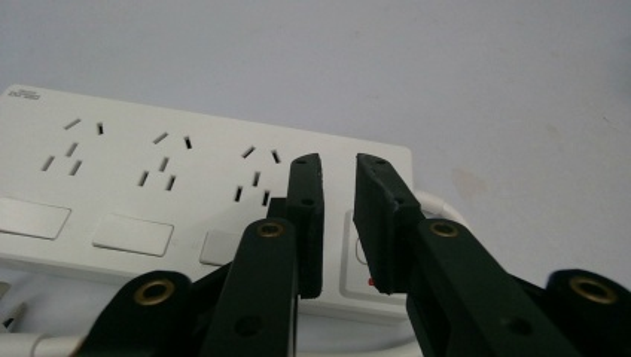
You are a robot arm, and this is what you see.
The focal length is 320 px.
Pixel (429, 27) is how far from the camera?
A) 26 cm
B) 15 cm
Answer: A
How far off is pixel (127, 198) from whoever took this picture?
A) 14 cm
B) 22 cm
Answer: A
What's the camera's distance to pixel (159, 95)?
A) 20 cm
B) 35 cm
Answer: A
